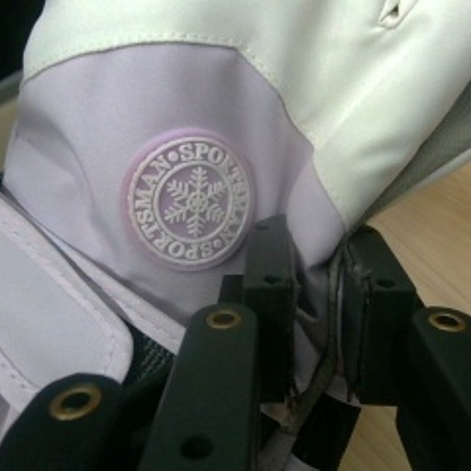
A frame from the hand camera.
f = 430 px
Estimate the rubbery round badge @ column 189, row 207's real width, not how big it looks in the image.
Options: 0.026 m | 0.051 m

0.026 m

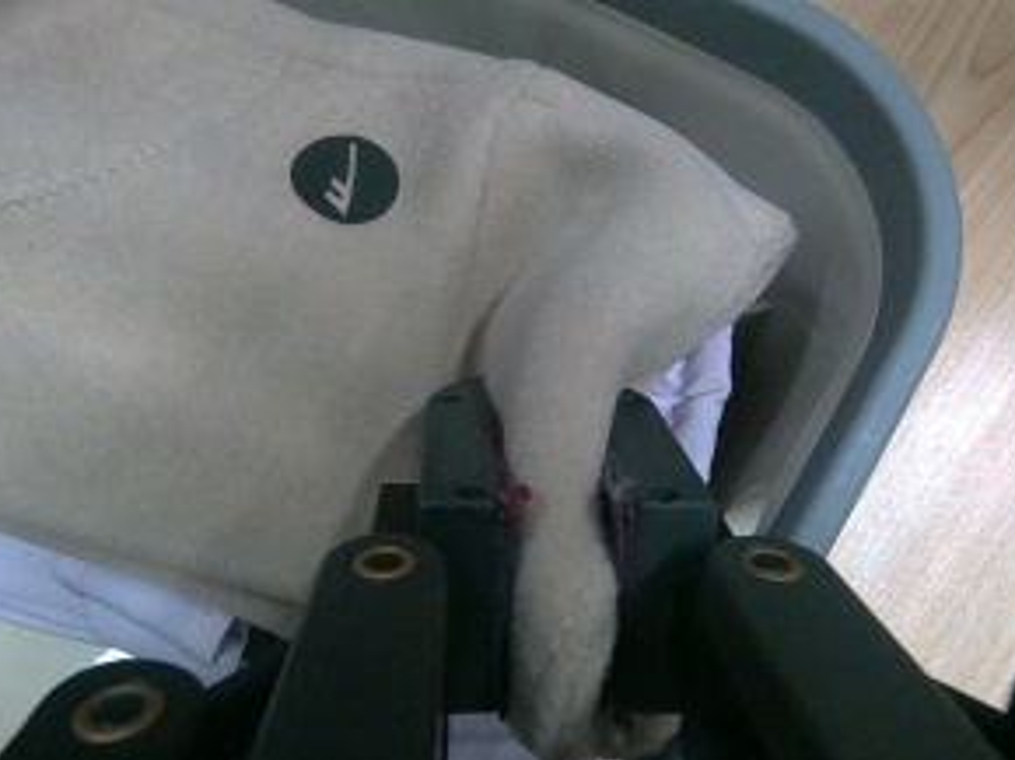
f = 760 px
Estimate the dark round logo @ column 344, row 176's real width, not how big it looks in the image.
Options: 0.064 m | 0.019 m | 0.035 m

0.019 m

